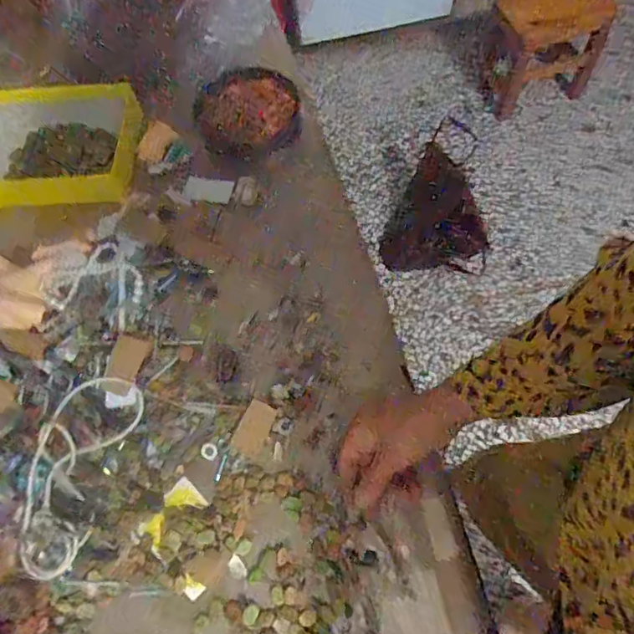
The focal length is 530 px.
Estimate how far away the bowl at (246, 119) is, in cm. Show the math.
Opposite edges: (193, 113), (300, 113)
Real span ≈ 14.3 cm
Span in pixels = 300 - 193 = 107 px
Distance = focal length × real span / span in pixels = 530 × 14.3 / 107 = 70.8 cm
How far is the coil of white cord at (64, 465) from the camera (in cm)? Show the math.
Opposite edges: (117, 378), (30, 579)
Real span ≈ 20.3 cm
Span in pixels = √((117 - 30)² + (579 - 378)²) = 219 px
Distance = focal length × real span / span in pixels = 530 × 20.3 / 219 = 49.1 cm
